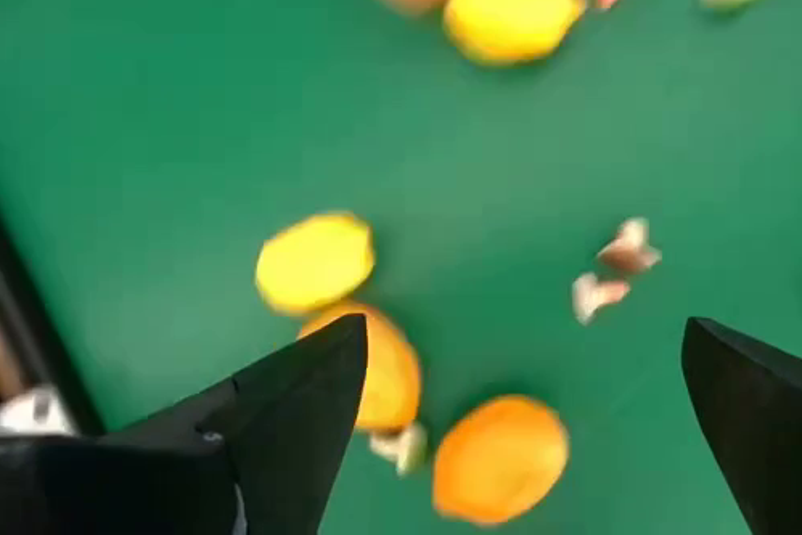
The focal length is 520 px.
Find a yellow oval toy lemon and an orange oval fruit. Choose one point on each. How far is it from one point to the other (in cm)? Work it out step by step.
Yellow oval toy lemon: at (315, 262), depth ≈ 27.5 cm
Orange oval fruit: at (505, 449), depth ≈ 26.8 cm
Gap in the image plane ≈ 13.8 cm
Depth gap = 27.5 - 26.8 = 0.7 cm
Straight-line distance = √(gap in the image plane² + depth gap²) = √(13.8² + 0.7²) = 13.8 cm
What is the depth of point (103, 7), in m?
0.32
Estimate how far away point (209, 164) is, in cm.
32.0
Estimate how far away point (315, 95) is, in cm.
31.4
